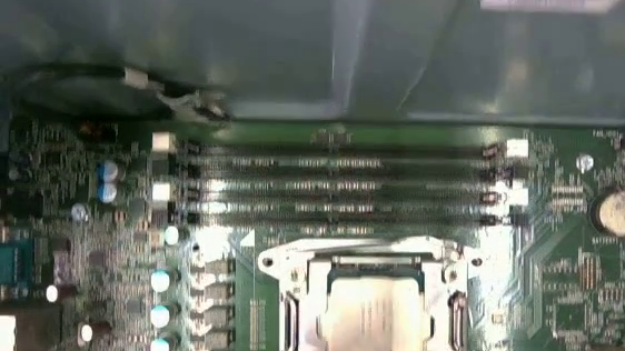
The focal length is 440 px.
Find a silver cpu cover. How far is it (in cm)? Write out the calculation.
Location: (367, 304)
Edge pixels: (281, 324), (466, 322)
Span in pixels = √((466 - 281)² + (324 - 322)²) = 185 px
Actual span ≈ 8.2 cm
Distance from the camera = focal length · actual span / span in pixels = 440 · 8.2 / 185 = 19.5 cm
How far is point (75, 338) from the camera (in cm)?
19.0
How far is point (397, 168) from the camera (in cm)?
19.9
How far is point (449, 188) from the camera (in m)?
0.200
